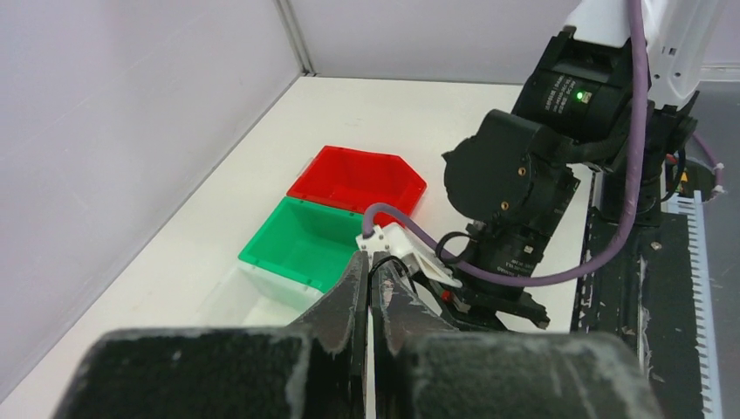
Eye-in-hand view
farthest of the surface at [604, 37] and the surface at [703, 201]: surface at [703, 201]
sensor-to-surface at [135, 253] distance (centimeters): 68.9
the surface at [500, 278] to the surface at [703, 201] dist (centimeters): 42.1
